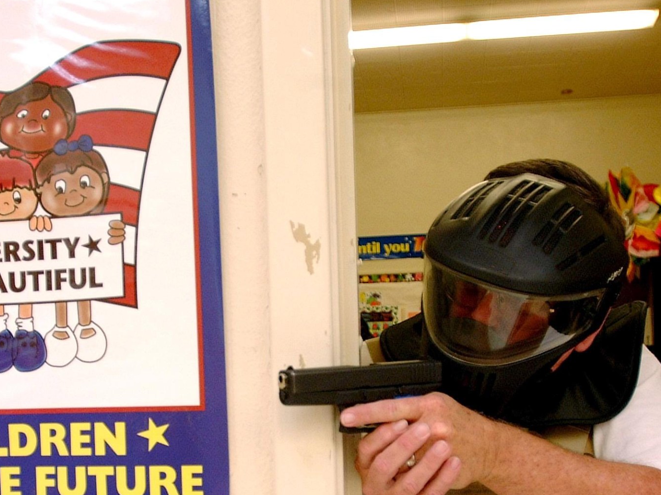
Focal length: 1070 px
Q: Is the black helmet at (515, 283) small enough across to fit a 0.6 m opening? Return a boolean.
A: True
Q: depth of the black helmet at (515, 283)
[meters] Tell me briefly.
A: 1.33 m.
